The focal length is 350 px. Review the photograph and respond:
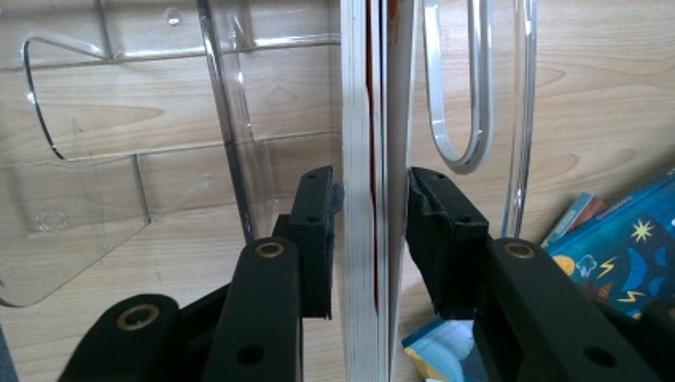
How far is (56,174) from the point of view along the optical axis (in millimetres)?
216

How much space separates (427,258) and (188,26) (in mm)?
200

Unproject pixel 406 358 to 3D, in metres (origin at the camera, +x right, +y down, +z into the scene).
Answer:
(0.057, 0.137, 0.281)

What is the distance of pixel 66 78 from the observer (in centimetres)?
20.5

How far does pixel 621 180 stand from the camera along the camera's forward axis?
0.890 feet

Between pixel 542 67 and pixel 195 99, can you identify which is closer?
pixel 195 99

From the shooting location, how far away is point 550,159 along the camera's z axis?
259 mm

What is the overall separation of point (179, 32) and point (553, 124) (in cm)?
26.3

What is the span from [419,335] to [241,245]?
14.2cm

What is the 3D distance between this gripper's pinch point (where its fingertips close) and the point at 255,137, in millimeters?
137

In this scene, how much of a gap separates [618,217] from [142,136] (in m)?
0.329

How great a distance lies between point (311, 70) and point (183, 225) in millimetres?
133

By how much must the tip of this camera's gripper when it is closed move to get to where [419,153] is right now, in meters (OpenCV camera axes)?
(0.048, -0.028, 0.132)

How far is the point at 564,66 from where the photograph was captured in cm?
24.4

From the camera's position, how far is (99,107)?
210 mm

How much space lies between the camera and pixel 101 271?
9.15 inches

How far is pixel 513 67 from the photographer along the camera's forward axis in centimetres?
24.0

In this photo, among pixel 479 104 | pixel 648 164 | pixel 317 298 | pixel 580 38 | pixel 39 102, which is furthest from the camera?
pixel 648 164

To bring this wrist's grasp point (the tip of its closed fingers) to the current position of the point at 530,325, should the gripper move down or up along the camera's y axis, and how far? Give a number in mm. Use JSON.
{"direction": "down", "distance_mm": 20}

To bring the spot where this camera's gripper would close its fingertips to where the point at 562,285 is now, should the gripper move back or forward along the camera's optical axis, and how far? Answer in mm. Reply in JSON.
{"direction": "back", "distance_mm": 48}

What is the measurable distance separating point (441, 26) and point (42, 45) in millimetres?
243

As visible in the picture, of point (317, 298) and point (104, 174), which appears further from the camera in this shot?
point (104, 174)

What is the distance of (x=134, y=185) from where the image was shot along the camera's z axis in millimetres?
223

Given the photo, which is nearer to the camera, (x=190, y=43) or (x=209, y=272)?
(x=190, y=43)

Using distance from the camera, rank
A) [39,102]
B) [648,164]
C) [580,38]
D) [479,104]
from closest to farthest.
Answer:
[479,104], [39,102], [580,38], [648,164]

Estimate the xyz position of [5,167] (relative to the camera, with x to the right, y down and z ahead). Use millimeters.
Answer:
(-204, -14, 211)

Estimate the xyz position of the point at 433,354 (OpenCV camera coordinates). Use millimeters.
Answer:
(70, 118, 249)
